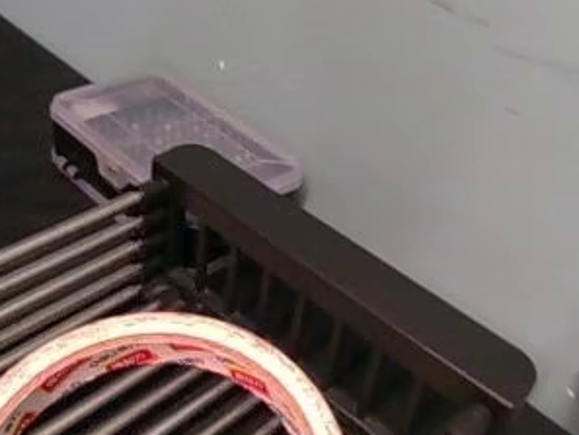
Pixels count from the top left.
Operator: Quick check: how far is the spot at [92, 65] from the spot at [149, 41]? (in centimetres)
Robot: roughly 9.3 cm
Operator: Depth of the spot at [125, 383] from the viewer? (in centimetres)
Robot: roughly 37.1 cm
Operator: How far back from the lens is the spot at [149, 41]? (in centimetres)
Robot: roughly 57.2 cm
